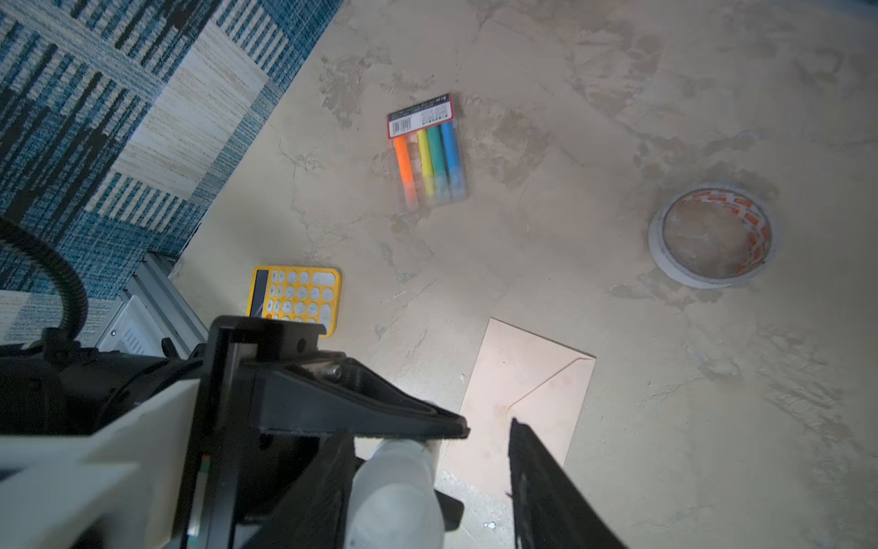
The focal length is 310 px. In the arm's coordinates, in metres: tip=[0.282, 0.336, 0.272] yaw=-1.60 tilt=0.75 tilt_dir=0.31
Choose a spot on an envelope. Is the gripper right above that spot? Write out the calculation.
Envelope: at (528, 380)
Spot straight below the gripper: (451, 426)
Offset right in the picture ≈ 0.028 m
Offset up in the picture ≈ -0.004 m
Picture right, in the arm's axes = (cos(yaw), sin(yaw)) = (cos(-1.60), sin(-1.60)) = (-0.029, -1.000)
Picture up, in the arm's axes = (-sin(yaw), cos(yaw)) = (1.000, -0.029)
Move = offset right × picture right + offset up × picture up = 0.028 × (-0.029, -1.000) + (-0.004) × (1.000, -0.029) = (-0.005, -0.028) m
Target = tip + move = (0.282, 0.336) + (-0.005, -0.028) = (0.277, 0.308) m
Distance to move = √((-0.005)² + (-0.028)²) = 0.028 m
Lined up (within 0.02 m)? 0.028 ≥ 0.02, so no
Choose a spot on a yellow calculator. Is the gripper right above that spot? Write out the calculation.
Yellow calculator: at (294, 294)
Spot straight below the gripper: (451, 426)
Offset right in the picture ≈ -0.270 m
Offset up in the picture ≈ 0.094 m
Picture right, in the arm's axes = (cos(yaw), sin(yaw)) = (cos(-1.60), sin(-1.60)) = (-0.029, -1.000)
Picture up, in the arm's axes = (-sin(yaw), cos(yaw)) = (1.000, -0.029)
Move = offset right × picture right + offset up × picture up = -0.270 × (-0.029, -1.000) + 0.094 × (1.000, -0.029) = (0.102, 0.267) m
Target = tip + move = (0.282, 0.336) + (0.102, 0.267) = (0.384, 0.603) m
Distance to move = √(0.102² + 0.267²) = 0.286 m
Lined up (within 0.02 m)? 0.286 ≥ 0.02, so no
